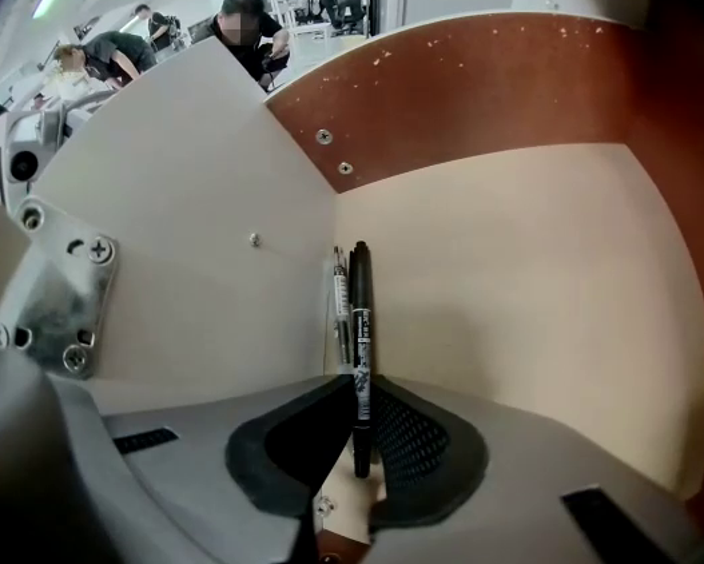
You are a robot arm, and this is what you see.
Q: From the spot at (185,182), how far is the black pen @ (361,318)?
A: approx 11.1 centimeters
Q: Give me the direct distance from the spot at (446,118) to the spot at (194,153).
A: 14.1 centimeters or so.
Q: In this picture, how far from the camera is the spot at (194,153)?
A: Roughly 6.6 centimeters from the viewpoint.
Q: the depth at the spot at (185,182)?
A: It's 6.4 centimeters away.
